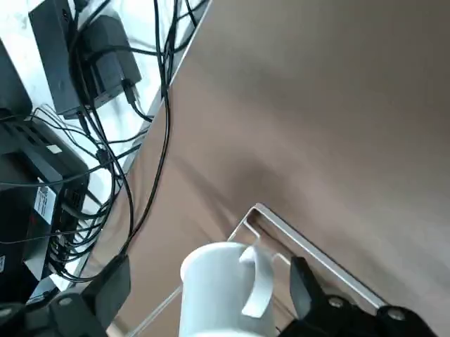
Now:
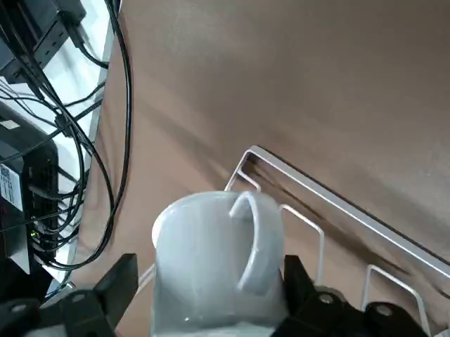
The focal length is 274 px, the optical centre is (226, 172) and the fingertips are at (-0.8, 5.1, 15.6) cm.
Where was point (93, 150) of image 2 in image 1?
[124, 181]
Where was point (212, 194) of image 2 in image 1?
[227, 245]
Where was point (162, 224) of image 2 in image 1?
[192, 265]
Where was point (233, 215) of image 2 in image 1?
[241, 261]
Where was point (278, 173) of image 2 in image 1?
[276, 228]
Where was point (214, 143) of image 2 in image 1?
[228, 195]
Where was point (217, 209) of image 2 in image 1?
[230, 256]
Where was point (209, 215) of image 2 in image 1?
[225, 260]
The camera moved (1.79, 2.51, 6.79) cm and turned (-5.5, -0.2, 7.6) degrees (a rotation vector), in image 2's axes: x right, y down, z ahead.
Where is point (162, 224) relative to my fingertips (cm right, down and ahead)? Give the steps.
In image 1: (192, 265)
Lens distortion: small
Without the rotation = (192, 265) rotated by (5.5, 0.2, -7.6) degrees = (204, 240)
Disparity in x = 204 − 162 = 42 px
Pixels from centre = 204 − 226 = -22 px
Depth = (focal length × move right − pixels from centre × move ahead) / disparity = (274 × 1.79 − (-22) × 6.79) / 42 = (490.46 − (-149.38)) / 42 = 639.84 / 42 = 15.2 cm
Right of the camera = (x − centre x) × depth / focal length = (162 − 226) × 15.2 / 274 = -3.6 cm
Down from the camera = (y − centre y) × depth / focal length = (224 − 172) × 15.2 / 274 = 2.9 cm
Offset = (right, down, depth) − fingertips = (-3.6, 2.9, 15.2) − (-0.8, 5.1, 15.6) = (-2.8, -2.2, -0.4) cm
Between the fingers? no
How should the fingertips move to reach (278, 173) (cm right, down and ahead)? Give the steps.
In image 1: (276, 228)
Lens distortion: small
Without the rotation = (276, 228) rotated by (5.5, 0.2, -7.6) degrees = (281, 194)
Disparity in y = 194 − 173 = 21 px
Pixels from centre = 194 − 172 = 22 px
Depth = (focal length × move down − pixels from centre × move ahead) / disparity = (274 × 2.51 − 22 × 6.79) / 21 = (687.74 − 149.38) / 21 = 538.36 / 21 = 25.6 cm
Right of the camera = (x − centre x) × depth / focal length = (278 − 226) × 25.6 / 274 = 4.9 cm
Down from the camera = (y − centre y) × depth / focal length = (173 − 172) × 25.6 / 274 = 0.1 cm
Offset = (right, down, depth) − fingertips = (4.9, 0.1, 25.6) − (-0.8, 5.1, 15.6) = (5.7, -5.0, 10.0) cm
Between the fingers? no
